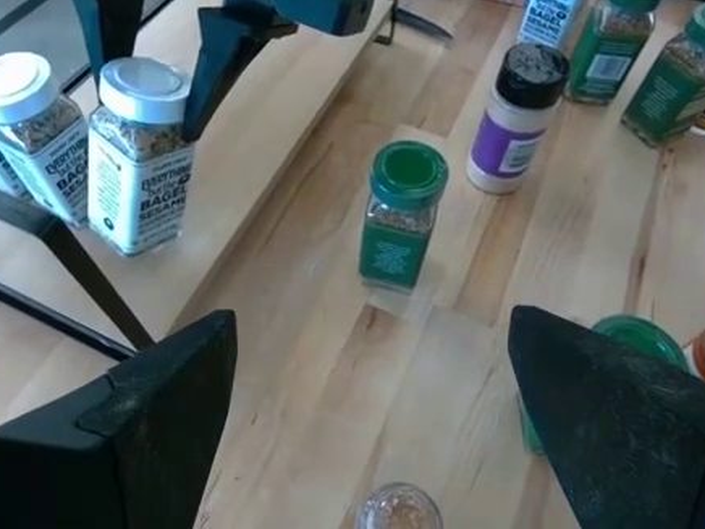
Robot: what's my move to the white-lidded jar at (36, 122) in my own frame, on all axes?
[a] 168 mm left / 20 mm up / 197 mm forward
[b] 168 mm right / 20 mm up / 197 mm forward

a

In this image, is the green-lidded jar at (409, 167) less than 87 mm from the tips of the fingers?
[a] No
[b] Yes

a

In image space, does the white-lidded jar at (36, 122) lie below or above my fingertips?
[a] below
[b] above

b

